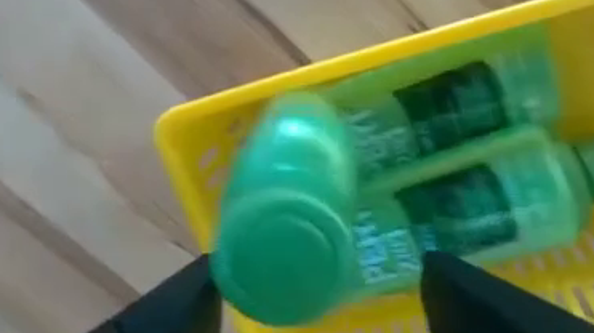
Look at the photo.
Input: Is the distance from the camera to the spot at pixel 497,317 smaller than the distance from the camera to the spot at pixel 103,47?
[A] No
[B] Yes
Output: [B]
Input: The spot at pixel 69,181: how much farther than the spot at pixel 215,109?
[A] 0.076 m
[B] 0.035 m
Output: [A]
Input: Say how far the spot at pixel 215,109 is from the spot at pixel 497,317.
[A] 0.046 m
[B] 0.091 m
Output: [B]
